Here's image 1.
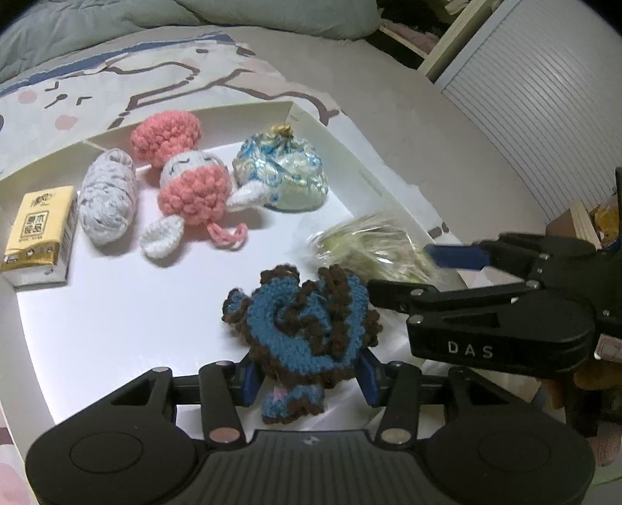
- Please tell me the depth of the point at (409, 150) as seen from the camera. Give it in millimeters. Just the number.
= 462
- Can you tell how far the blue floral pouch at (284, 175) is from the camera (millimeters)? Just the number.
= 239
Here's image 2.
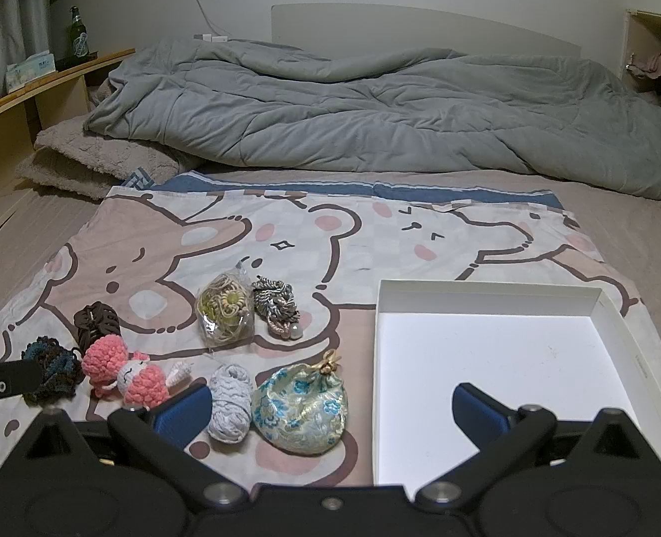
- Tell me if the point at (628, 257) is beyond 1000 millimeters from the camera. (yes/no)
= No.
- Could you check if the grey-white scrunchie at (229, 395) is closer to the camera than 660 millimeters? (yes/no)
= Yes.
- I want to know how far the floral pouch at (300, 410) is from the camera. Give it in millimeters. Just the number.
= 319
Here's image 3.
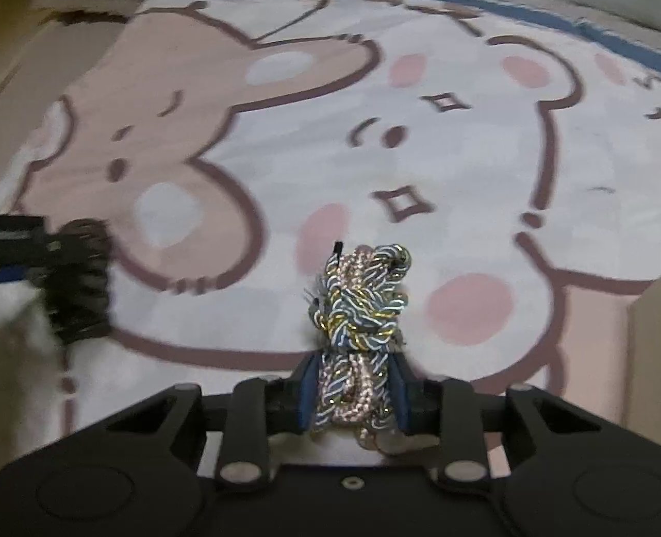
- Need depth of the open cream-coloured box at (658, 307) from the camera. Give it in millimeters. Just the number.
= 147
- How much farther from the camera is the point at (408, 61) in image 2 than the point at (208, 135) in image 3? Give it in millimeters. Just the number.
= 756
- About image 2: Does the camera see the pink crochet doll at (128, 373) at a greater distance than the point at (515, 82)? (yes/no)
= No.
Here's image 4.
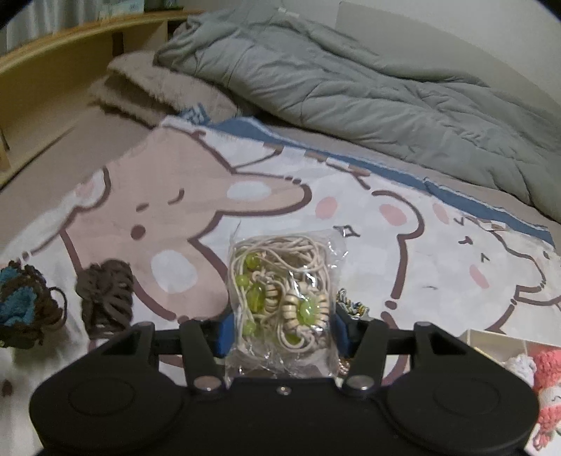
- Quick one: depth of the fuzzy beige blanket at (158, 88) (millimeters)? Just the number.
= 494
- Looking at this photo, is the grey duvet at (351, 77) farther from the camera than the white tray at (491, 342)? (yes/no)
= Yes.
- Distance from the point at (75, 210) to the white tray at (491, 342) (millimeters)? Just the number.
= 580
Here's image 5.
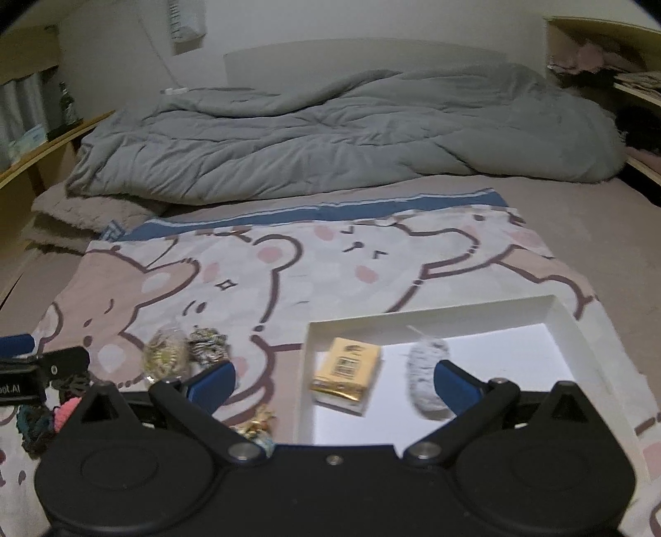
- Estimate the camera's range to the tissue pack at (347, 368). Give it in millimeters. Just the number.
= 312
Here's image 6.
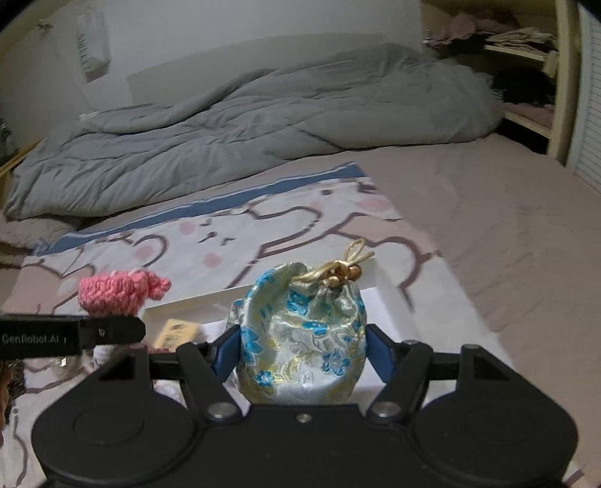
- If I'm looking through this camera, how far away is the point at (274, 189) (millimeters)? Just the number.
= 626
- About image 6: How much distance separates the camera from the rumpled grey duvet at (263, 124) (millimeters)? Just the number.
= 726
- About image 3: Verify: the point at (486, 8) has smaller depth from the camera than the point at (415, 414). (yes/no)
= No.
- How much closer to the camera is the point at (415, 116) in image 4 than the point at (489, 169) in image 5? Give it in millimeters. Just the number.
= 187
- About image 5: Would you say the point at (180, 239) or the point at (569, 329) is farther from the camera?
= point at (180, 239)
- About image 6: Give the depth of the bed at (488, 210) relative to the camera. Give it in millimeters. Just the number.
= 490
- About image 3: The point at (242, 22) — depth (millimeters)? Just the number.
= 361
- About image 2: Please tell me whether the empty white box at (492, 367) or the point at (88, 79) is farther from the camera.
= point at (88, 79)
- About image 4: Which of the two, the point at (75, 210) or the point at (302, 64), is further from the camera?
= point at (302, 64)
